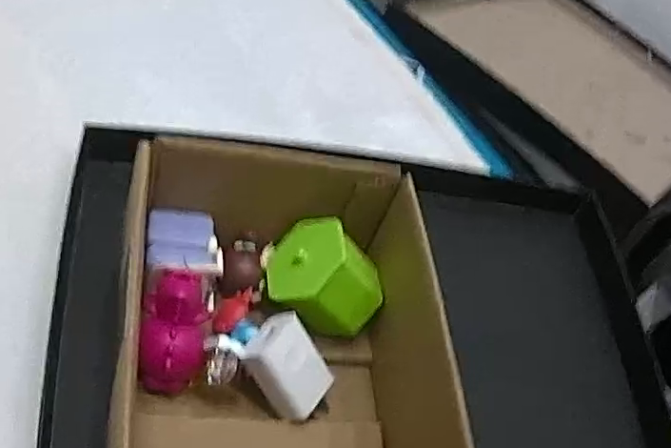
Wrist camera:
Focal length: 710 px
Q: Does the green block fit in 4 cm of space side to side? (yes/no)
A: No
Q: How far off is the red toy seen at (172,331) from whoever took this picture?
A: 39 cm
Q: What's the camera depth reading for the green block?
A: 40 cm
